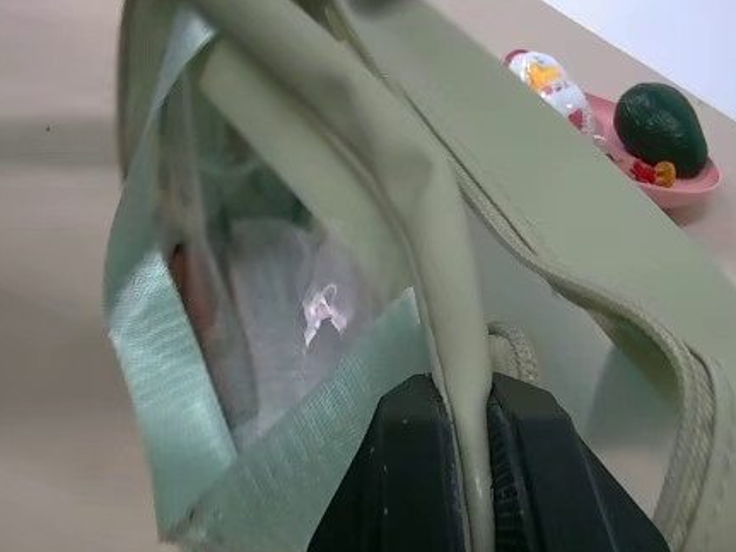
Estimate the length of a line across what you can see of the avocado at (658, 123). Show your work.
Physical span ≈ 8.0 cm
Edges: (617, 103), (707, 148)
Apparent span = √((707 - 617)² + (148 - 103)²) = 101 px
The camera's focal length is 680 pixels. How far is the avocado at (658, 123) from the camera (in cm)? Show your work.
Depth = focal length · physical span / apparent span = 680 · 8.0 / 101 = 53.9 cm
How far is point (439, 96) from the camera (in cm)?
15.0
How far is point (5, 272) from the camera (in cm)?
29.7
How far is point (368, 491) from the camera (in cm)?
7.0
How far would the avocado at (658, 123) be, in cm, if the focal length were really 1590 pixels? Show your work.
Depth = focal length · physical span / apparent span = 1590 · 8.0 / 101 = 125.9 cm
